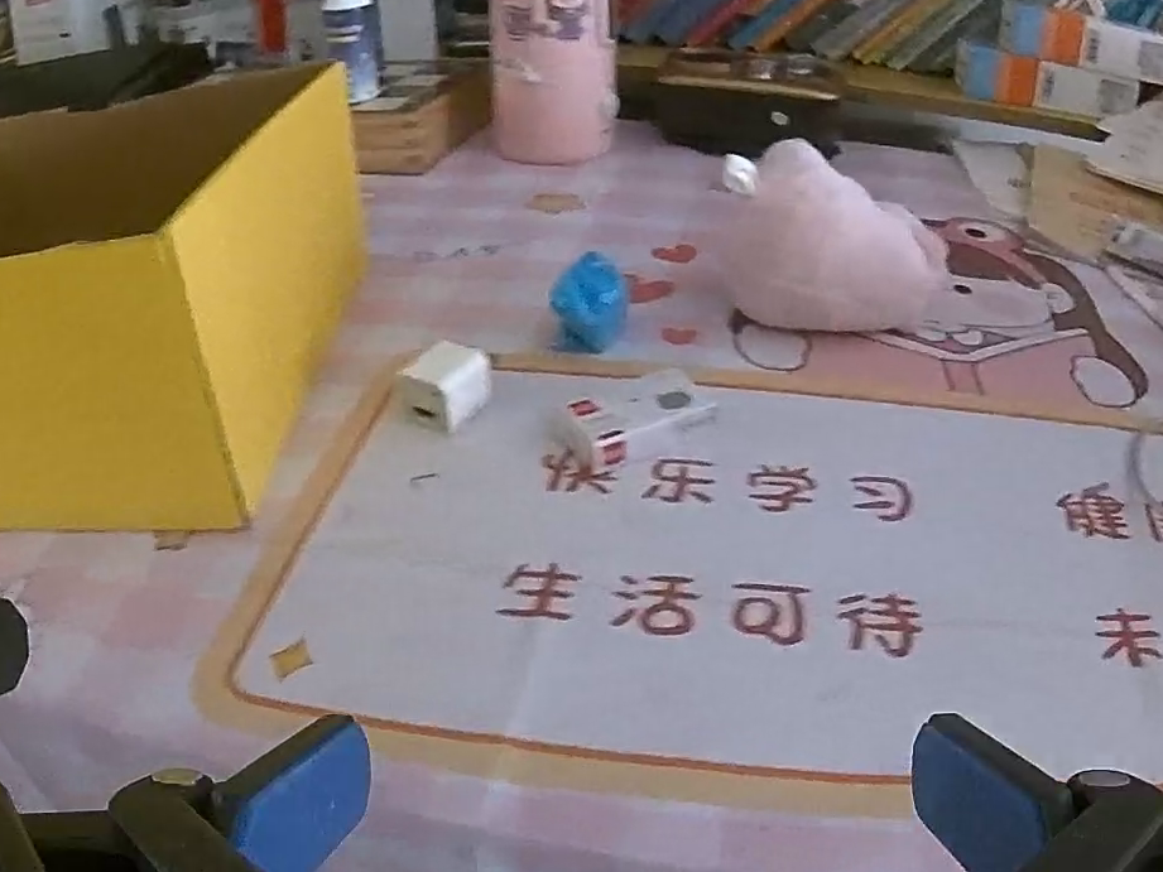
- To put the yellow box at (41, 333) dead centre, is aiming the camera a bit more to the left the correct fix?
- Yes.
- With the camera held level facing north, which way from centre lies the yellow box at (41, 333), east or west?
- West.
